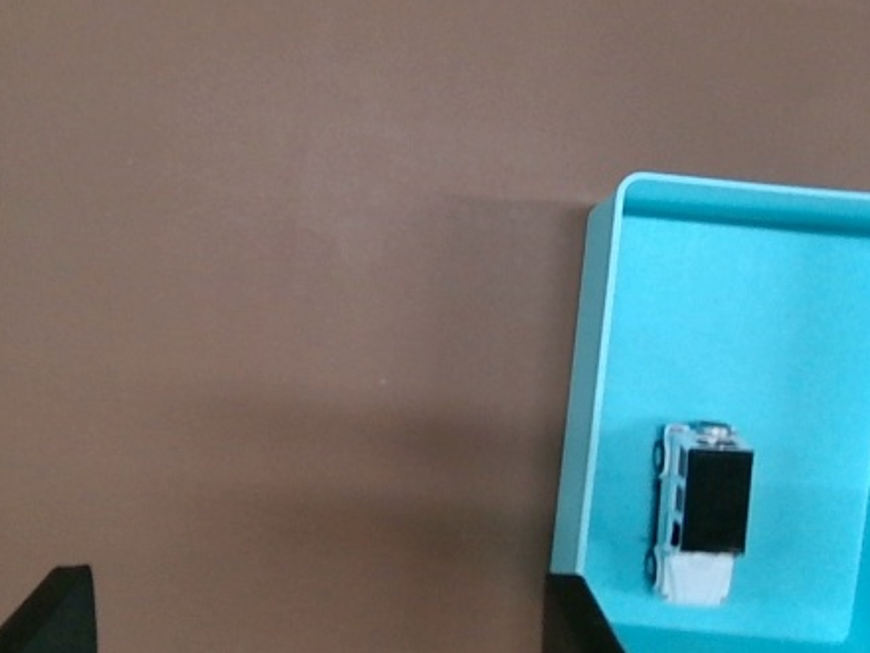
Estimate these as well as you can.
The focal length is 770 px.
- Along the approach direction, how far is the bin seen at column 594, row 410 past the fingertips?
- Around 11.1 inches forward.
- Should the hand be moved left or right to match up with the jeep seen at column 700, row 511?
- I'd say right.
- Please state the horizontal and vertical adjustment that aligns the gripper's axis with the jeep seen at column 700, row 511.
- The gripper should go 8.9 inches right and 4.2 inches down.
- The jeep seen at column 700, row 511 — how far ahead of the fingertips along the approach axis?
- That'd be 12.6 inches.
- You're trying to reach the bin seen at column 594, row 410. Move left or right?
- My answer: right.
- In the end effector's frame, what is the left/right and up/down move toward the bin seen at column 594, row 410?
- In the tool frame, pointing the fingers straight at the bin seen at column 594, row 410 calls for a shift of 5.6 inches right and 1.2 inches down.
